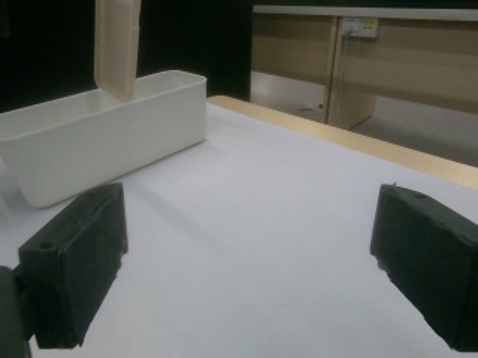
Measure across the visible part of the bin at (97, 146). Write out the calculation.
True size ≈ 25.8 cm
Opposite edges: (4, 164), (205, 112)
Size in the image = √((205 − 4)² + (164 − 112)²) = 208 px
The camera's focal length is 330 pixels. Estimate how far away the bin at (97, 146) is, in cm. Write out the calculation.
Distance from the camera = focal length × true size / size in the image = 330 × 25.8 / 208 = 40.9 cm
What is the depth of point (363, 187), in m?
0.375
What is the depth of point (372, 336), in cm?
22.3
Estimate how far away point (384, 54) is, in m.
1.489
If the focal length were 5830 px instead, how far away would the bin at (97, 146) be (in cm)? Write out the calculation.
Distance from the camera = focal length × true size / size in the image = 5830 × 25.8 / 208 = 723.1 cm
